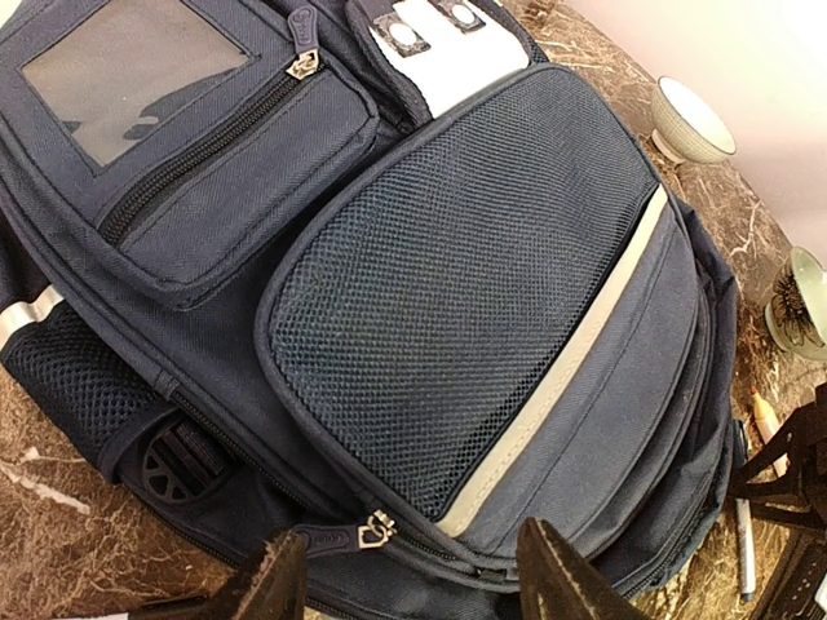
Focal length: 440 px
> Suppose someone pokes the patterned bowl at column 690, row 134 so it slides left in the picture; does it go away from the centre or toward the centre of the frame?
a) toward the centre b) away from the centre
a
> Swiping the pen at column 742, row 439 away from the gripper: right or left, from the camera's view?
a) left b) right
b
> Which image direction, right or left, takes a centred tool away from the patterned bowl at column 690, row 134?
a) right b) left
b
